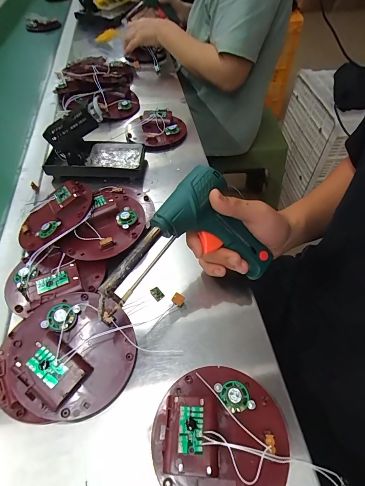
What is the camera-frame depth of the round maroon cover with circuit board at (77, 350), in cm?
29.2
